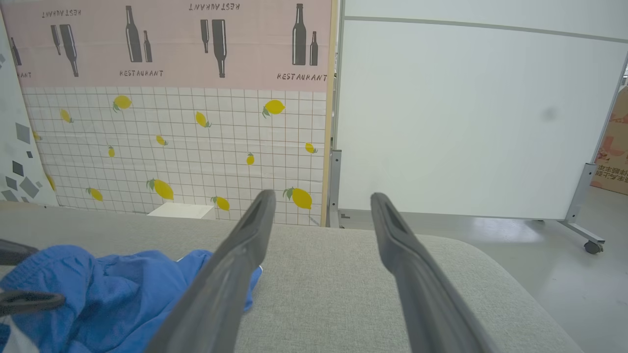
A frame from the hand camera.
What depth would a depth sensor at the camera report for the spot at pixel (509, 131)? Tell me briefly.
=> That's 100.1 cm.
What depth would a depth sensor at the camera report for the spot at pixel (301, 293)? Tell me briefly.
=> That's 31.2 cm.
What depth would a depth sensor at the camera report for the spot at pixel (480, 271)? Tell me briefly.
=> That's 37.4 cm.
What depth would a depth sensor at the camera report for the spot at pixel (580, 103)? Tell me briefly.
=> That's 94.1 cm.
